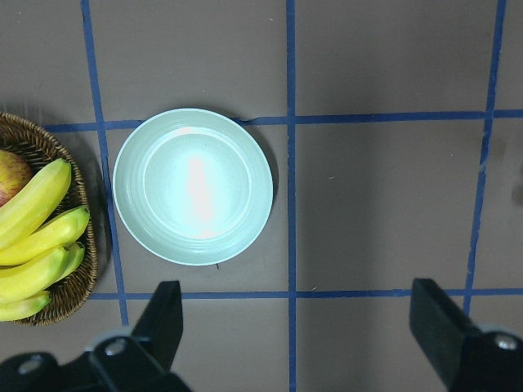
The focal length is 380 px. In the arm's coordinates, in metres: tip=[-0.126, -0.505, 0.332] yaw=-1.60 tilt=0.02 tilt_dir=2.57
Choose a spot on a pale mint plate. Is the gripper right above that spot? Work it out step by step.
Pale mint plate: pixel (194, 186)
Spot straight below the gripper: (286, 166)
Offset right in the image ≈ -0.116 m
Offset up in the image ≈ -0.023 m
Image right, in the arm's axes = (cos(yaw), sin(yaw)) = (cos(-1.60), sin(-1.60)) = (-0.029, -1.000)
Image up, in the arm's axes = (-sin(yaw), cos(yaw)) = (1.000, -0.029)
Move = offset right × image right + offset up × image up = -0.116 × (-0.029, -1.000) + (-0.023) × (1.000, -0.029) = (-0.020, 0.117) m
New position = tip + move = (-0.126, -0.505) + (-0.020, 0.117) = (-0.146, -0.388) m
Length of the move = √((-0.020)² + 0.117²) = 0.119 m
Lined up (within 0.02 m)? 0.119 ≥ 0.02, so no
